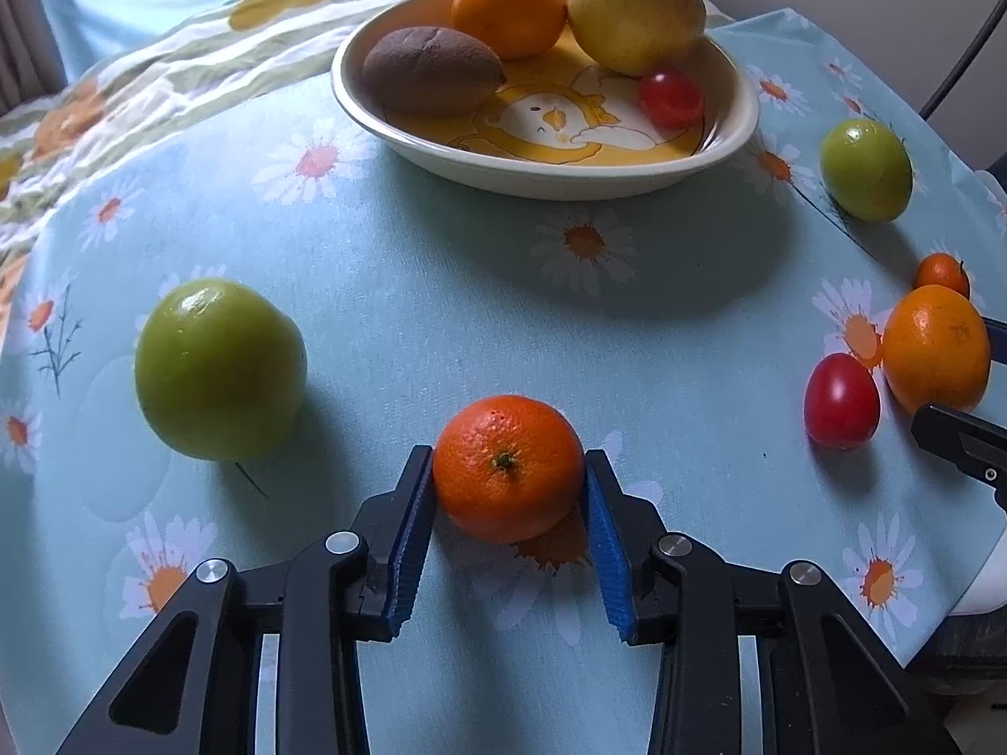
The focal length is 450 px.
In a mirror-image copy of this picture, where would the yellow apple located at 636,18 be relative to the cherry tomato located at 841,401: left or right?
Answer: right
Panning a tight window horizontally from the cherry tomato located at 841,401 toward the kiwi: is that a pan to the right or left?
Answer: left
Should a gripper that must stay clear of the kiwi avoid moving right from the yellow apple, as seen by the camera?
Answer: no
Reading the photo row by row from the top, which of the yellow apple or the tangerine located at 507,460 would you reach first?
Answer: the yellow apple
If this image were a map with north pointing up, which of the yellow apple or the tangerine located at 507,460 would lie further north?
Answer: the yellow apple
